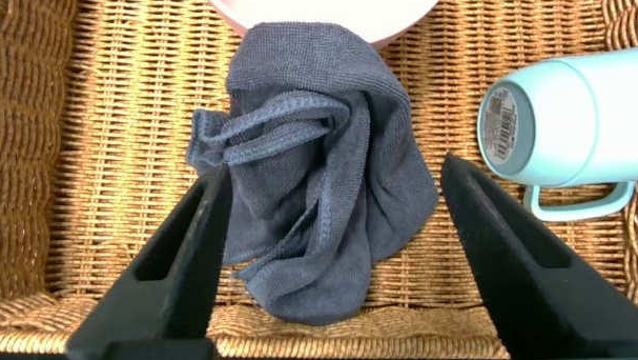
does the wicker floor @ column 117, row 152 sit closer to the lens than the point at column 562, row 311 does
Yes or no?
No
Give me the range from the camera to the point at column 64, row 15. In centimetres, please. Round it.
Estimated at 22 centimetres.
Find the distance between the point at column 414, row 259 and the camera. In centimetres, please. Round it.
23 centimetres from the camera.
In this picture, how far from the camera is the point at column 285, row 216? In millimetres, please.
Roughly 177 millimetres.
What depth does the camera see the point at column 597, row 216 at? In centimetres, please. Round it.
About 23 centimetres from the camera.
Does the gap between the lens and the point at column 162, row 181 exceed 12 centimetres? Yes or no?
Yes
